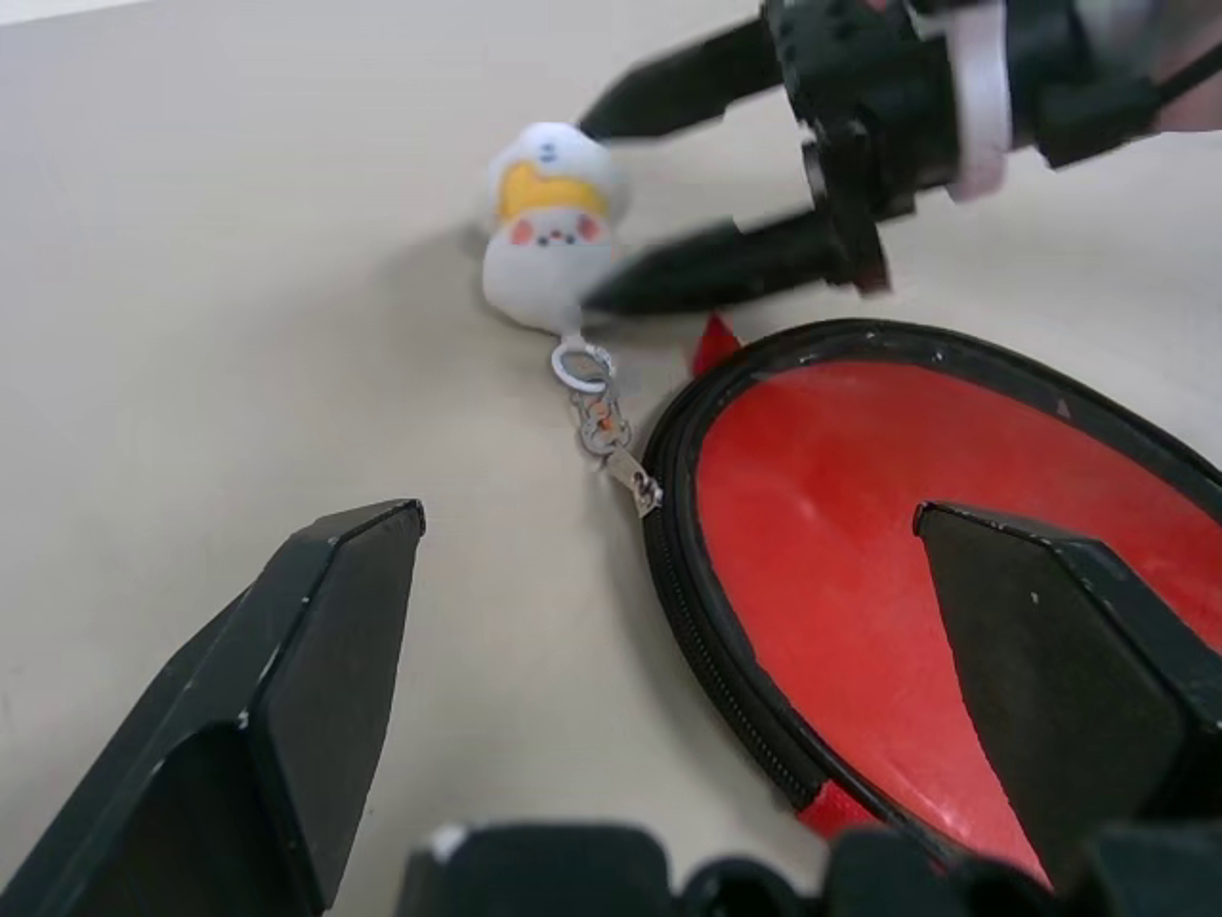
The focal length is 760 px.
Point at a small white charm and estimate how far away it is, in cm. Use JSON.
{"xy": [543, 222], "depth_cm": 24.2}
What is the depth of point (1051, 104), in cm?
17.6
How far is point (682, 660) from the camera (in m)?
0.188
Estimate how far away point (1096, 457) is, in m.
0.242
